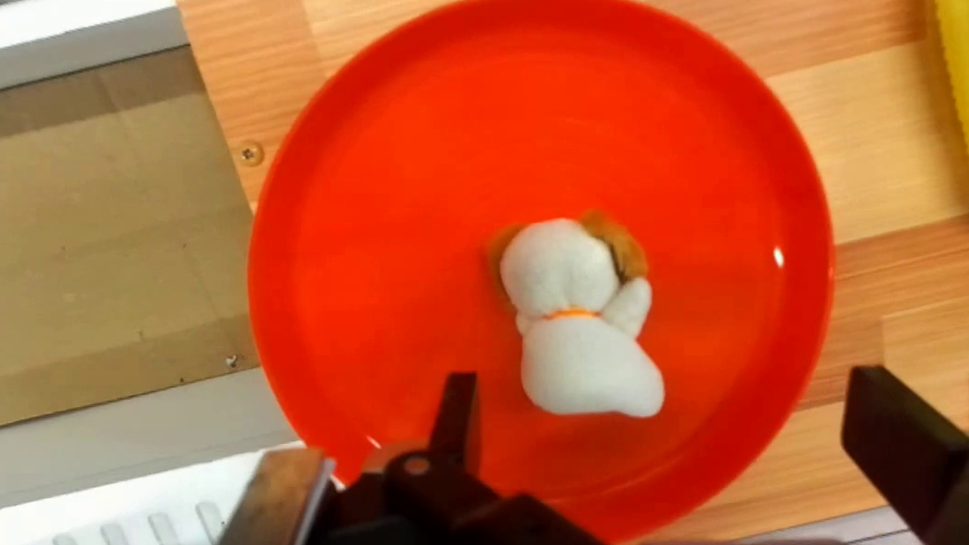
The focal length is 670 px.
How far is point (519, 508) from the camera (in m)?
0.096
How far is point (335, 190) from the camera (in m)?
0.223
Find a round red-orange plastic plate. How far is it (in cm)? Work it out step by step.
Position in the image: (545, 105)
Opposite edges: (264, 190), (825, 318)
Size in pixels = √((825 − 264)² + (318 − 190)²) = 575 px
True size ≈ 18.4 cm
Distance from the camera = focal length × true size ÷ size in pixels = 670 × 18.4 ÷ 575 = 21.4 cm
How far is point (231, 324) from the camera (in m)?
0.343
